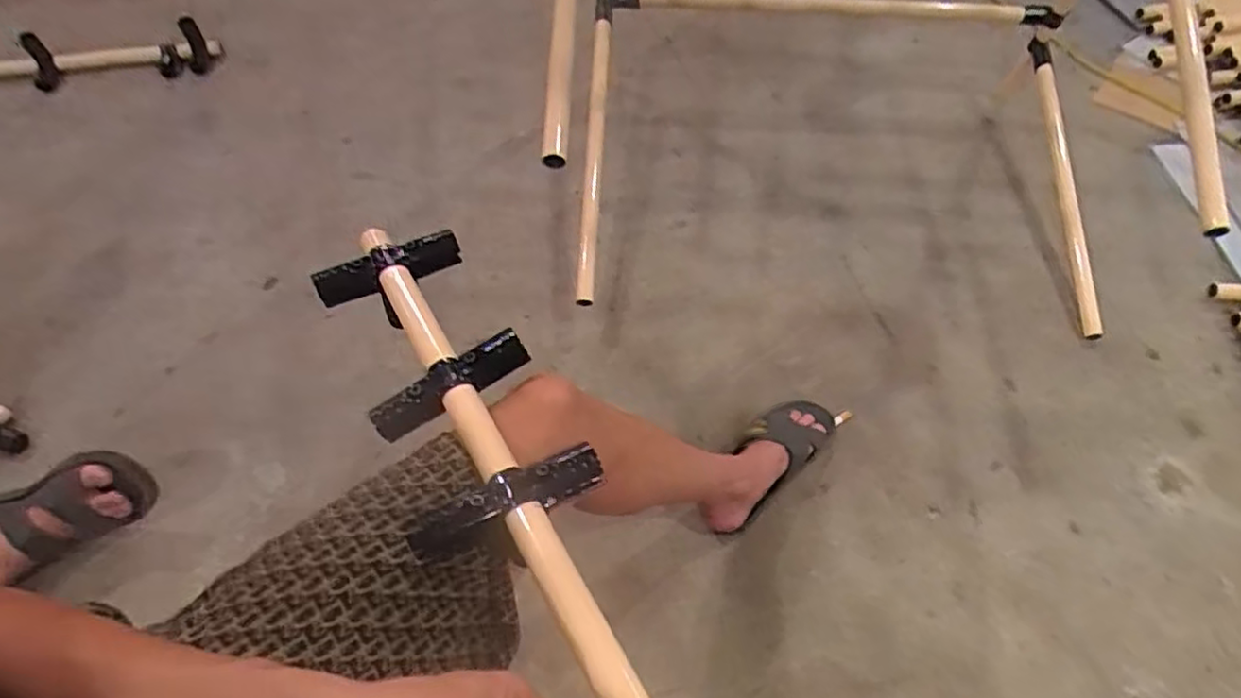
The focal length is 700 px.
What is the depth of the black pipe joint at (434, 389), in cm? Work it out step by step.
Edges: (375, 425), (520, 340)
Physical span ~ 13.7 cm
Span in pixels = sqrt((520 - 375)**2 + (425 - 340)**2) = 168 px
Distance from the camera = focal length * physical span / span in pixels = 700 * 13.7 / 168 = 57.1 cm
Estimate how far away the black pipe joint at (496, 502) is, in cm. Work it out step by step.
Edges: (411, 549), (598, 455)
Physical span ~ 15.2 cm
Span in pixels = sqrt((598 - 411)**2 + (549 - 455)**2) = 209 px
Distance from the camera = focal length * physical span / span in pixels = 700 * 15.2 / 209 = 50.9 cm
